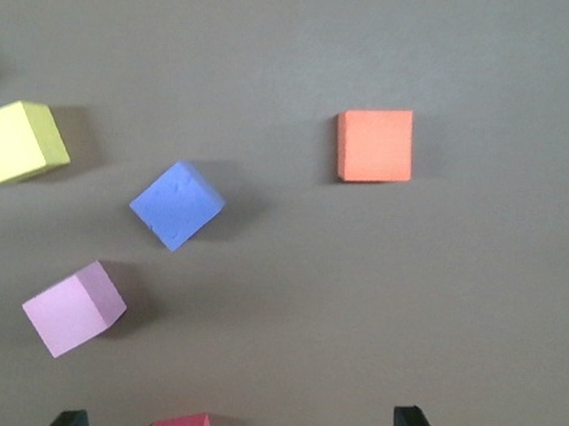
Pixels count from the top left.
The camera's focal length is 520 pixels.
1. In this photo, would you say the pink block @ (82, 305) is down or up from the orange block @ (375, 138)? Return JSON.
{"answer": "down"}
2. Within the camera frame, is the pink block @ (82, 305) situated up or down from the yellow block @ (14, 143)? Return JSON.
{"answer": "down"}
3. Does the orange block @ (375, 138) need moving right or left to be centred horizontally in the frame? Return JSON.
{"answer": "left"}
